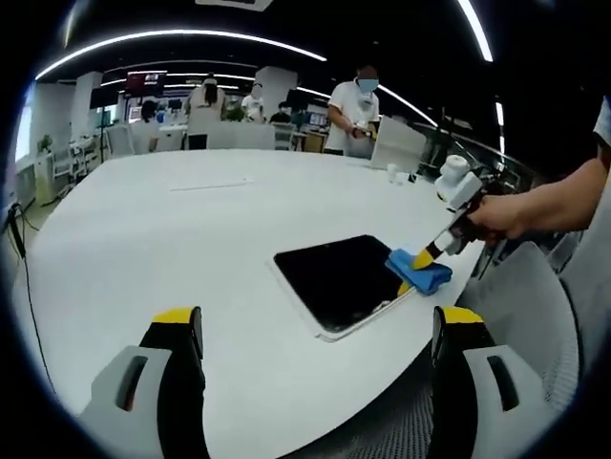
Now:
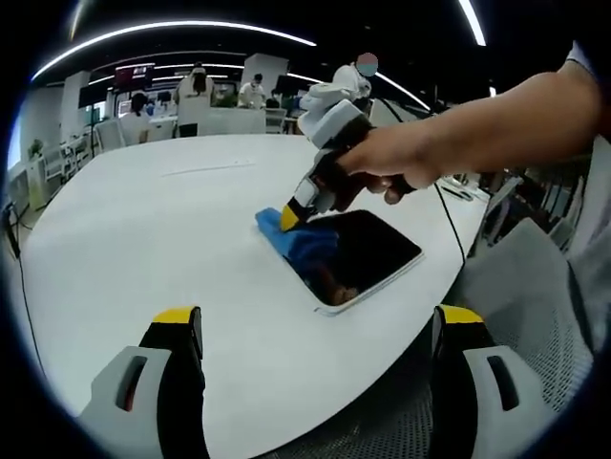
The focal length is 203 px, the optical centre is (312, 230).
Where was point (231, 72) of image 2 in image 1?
[242, 83]
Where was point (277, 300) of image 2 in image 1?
[280, 325]
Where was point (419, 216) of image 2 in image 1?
[423, 240]
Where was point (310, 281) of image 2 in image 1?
[312, 308]
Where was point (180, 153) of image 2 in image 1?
[189, 167]
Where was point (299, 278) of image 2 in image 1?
[301, 304]
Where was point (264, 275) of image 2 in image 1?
[269, 300]
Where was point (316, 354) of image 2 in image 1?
[315, 376]
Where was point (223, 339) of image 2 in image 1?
[228, 359]
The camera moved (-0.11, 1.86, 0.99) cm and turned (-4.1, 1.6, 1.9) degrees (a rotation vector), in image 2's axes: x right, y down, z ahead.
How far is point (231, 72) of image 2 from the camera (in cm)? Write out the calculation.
Match in image 1: (242, 83)
Lens distortion: too large to triangulate
Depth ~ 368.1 cm
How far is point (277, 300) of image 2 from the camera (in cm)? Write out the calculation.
Match in image 1: (280, 325)
Lens distortion: too large to triangulate
Depth ~ 21.2 cm
